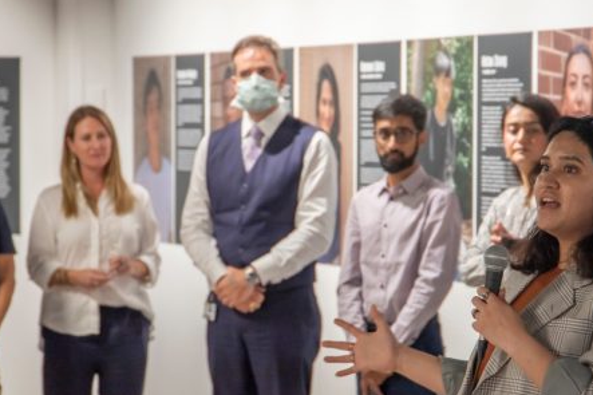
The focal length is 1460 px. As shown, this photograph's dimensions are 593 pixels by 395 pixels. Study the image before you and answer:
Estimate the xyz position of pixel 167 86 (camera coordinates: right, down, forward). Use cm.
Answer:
(-70, -60, 793)

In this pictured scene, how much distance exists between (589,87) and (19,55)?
416cm

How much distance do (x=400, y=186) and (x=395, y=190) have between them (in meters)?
0.03

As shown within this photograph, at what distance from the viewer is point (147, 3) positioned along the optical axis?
814 centimetres

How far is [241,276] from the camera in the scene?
583 cm

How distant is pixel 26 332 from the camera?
8.36 metres

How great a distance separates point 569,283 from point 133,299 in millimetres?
3391

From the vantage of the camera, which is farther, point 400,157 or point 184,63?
point 184,63

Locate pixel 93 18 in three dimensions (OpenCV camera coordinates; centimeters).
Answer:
(-117, -103, 843)

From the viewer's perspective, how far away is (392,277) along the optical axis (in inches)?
220

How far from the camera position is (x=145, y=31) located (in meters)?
8.16

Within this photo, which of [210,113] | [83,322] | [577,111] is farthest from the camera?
[210,113]

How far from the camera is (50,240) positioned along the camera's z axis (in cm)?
630

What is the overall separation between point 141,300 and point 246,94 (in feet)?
3.40

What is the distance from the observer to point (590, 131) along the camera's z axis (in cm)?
318

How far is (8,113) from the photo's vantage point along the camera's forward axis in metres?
8.34

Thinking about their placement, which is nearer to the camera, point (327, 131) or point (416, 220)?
point (416, 220)

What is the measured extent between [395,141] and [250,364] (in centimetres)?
111

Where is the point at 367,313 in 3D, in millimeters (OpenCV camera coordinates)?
(277, 455, 5702)

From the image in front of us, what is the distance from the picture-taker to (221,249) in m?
6.05

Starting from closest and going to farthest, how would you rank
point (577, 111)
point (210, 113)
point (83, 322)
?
1. point (577, 111)
2. point (83, 322)
3. point (210, 113)

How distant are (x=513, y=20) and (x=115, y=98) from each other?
343 centimetres

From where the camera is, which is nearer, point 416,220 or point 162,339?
point 416,220
